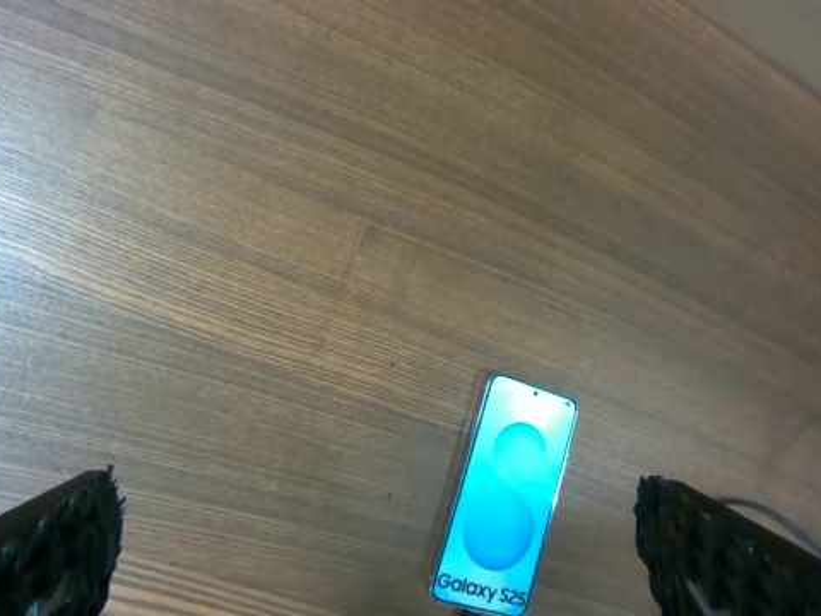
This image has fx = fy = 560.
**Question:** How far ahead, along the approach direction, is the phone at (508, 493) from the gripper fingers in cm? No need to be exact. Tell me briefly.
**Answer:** 20 cm.

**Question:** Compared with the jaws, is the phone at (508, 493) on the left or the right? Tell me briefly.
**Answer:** It's right for the phone at (508, 493).

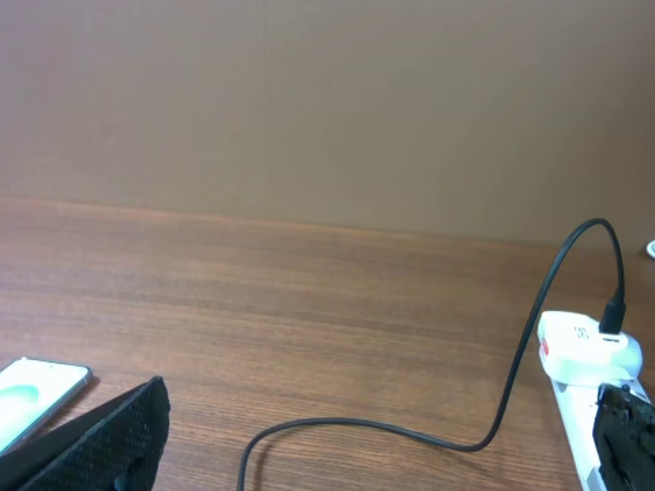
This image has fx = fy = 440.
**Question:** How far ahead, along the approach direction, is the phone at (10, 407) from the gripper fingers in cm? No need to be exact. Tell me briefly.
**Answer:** 16 cm.

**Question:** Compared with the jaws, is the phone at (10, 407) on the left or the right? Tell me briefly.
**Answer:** It's left for the phone at (10, 407).

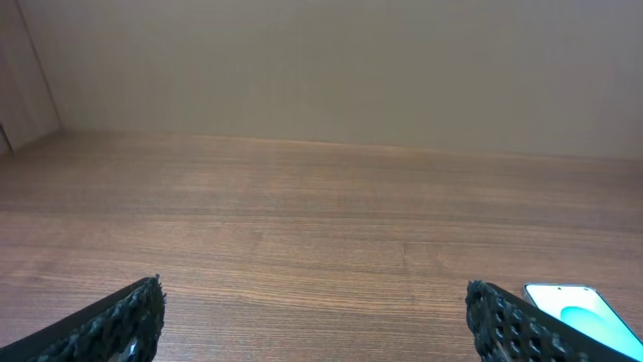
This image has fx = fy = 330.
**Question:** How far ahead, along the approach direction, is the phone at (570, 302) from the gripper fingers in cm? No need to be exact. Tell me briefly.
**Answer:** 15 cm.

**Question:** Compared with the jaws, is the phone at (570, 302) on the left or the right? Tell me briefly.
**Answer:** It's right for the phone at (570, 302).

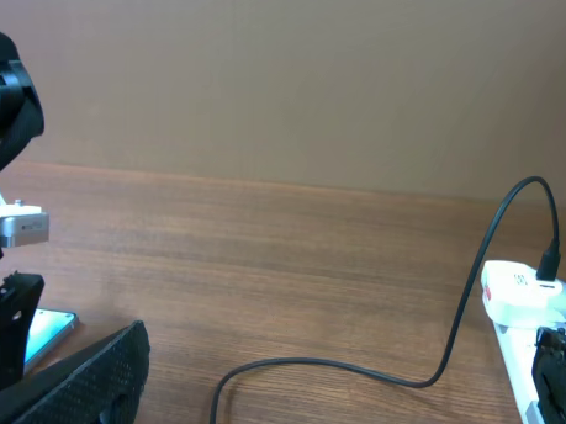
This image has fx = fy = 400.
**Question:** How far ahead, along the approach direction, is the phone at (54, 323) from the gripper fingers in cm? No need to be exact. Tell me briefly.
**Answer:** 19 cm.

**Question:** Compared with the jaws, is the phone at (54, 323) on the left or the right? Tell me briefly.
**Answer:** It's left for the phone at (54, 323).

